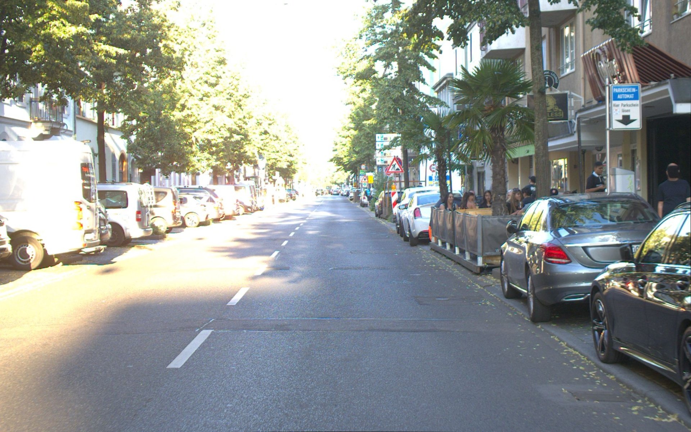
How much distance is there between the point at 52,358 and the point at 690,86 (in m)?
13.9

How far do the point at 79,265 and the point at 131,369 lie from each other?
16.3 m

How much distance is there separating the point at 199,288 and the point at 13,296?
291 cm

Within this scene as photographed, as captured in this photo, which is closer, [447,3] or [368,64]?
[447,3]

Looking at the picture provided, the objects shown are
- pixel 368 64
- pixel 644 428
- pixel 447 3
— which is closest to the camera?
pixel 644 428

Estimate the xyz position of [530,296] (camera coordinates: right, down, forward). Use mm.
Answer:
(2592, 1161, 17094)

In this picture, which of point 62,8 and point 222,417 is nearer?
point 222,417

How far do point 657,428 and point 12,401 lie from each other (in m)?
4.74

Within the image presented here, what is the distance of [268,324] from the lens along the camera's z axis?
14.4m

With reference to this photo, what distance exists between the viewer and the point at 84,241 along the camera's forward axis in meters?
24.8

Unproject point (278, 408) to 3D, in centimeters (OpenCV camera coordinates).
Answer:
(-47, 141, 887)

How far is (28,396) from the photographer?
9.57m

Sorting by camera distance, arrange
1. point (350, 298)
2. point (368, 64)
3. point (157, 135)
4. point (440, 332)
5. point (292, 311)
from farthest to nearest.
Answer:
1. point (157, 135)
2. point (368, 64)
3. point (350, 298)
4. point (292, 311)
5. point (440, 332)

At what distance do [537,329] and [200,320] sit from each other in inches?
158

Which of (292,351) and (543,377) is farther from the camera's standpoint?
(292,351)

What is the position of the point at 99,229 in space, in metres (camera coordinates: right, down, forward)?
(-4.99, 0.37, 25.25)

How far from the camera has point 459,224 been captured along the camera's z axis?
87.2 feet

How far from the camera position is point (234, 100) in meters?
67.2

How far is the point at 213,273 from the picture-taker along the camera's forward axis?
77.8 feet

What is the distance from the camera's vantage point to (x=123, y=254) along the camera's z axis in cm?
3142

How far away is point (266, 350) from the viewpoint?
1210cm

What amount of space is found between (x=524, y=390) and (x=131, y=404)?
10.2 feet

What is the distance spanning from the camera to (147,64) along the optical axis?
1617 inches
